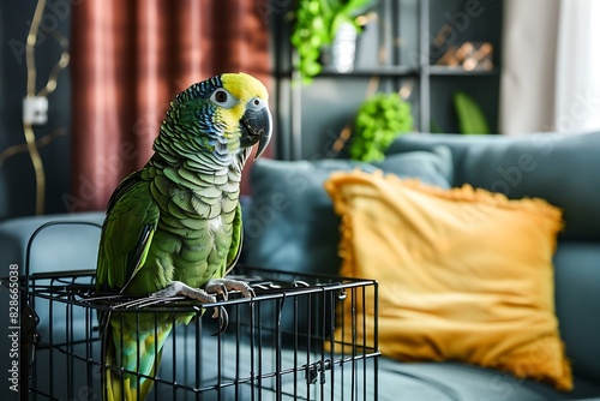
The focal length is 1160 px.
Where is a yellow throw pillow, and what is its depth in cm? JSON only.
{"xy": [455, 273], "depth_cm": 219.1}
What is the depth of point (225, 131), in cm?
157.5
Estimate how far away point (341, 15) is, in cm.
320.9
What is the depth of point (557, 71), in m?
3.173
